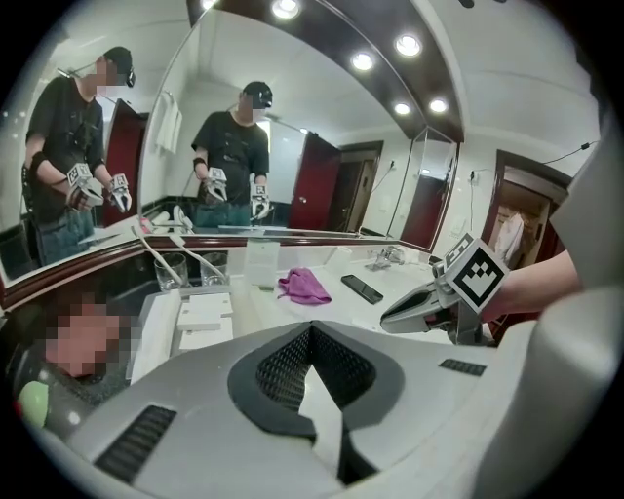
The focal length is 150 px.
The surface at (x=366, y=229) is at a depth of 1.694 meters.
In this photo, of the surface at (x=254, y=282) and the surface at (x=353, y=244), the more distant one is the surface at (x=353, y=244).
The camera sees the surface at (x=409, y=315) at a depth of 0.175 meters.
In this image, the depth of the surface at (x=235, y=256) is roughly 0.416 meters.
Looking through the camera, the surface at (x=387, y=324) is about 0.199 meters away.
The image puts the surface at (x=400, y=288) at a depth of 0.604 meters.
